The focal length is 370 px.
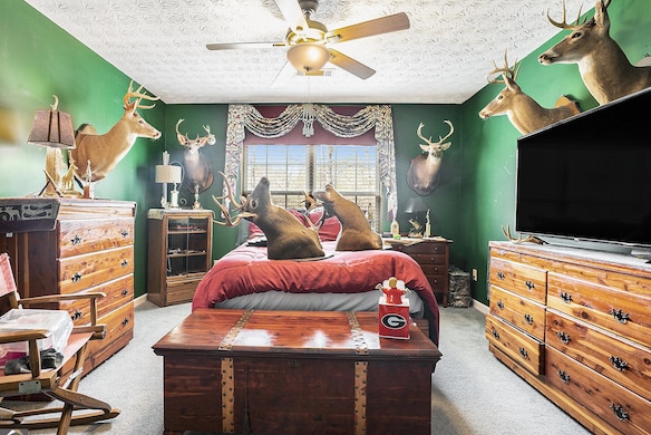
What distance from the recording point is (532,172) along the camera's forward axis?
2.64 m

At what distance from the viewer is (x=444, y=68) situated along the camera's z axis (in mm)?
3937

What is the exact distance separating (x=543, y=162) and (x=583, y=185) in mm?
393

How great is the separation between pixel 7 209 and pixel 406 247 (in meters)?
3.85

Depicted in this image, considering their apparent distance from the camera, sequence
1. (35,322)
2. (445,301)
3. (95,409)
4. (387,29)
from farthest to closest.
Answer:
(445,301) > (387,29) > (95,409) > (35,322)

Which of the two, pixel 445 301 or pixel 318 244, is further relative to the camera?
pixel 445 301

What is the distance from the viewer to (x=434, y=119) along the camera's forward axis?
17.1 feet

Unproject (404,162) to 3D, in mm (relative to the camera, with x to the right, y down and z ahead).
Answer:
(1098, -775, 5238)

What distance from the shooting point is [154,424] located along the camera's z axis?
76.7 inches

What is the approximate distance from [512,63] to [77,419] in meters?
4.43

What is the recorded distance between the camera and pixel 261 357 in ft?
5.52

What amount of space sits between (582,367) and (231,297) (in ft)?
6.68

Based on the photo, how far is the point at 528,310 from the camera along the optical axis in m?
2.52

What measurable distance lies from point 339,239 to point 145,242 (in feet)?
9.21

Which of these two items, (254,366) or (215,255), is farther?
(215,255)

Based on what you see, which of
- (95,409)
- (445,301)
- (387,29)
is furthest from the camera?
(445,301)

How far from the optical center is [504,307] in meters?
2.84

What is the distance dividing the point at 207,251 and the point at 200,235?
0.74ft

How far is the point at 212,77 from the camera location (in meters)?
4.16

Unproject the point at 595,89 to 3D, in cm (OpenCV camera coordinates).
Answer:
(164, -78, 231)

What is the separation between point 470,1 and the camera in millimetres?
2660

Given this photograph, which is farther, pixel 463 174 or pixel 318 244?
pixel 463 174

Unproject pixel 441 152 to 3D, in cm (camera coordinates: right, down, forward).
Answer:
(158, -89, 508)
